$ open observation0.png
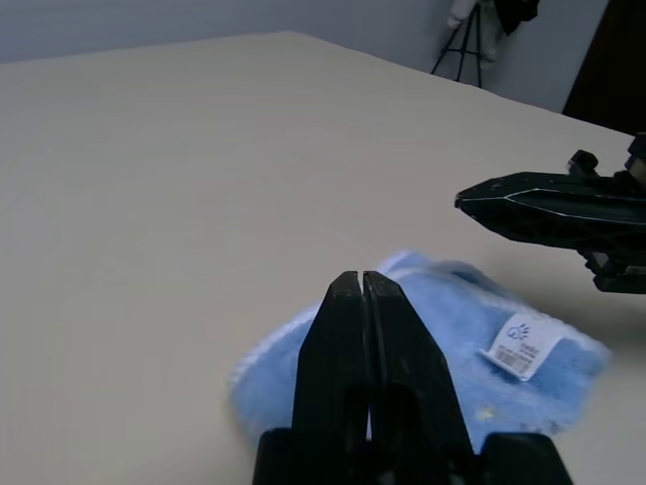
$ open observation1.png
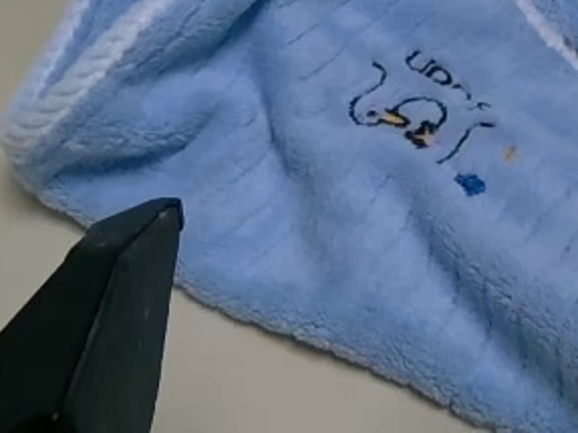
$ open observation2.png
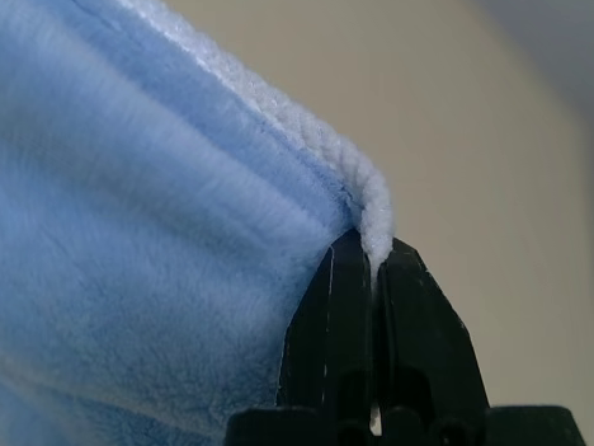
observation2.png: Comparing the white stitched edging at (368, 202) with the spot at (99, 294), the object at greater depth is the spot at (99, 294).
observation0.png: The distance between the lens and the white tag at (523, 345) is 21 cm.
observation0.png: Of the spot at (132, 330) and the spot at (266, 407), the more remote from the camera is the spot at (132, 330).
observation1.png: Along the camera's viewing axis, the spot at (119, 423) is 9 cm out.
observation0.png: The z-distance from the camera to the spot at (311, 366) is 8 cm.
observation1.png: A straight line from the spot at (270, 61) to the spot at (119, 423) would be 22 cm long.
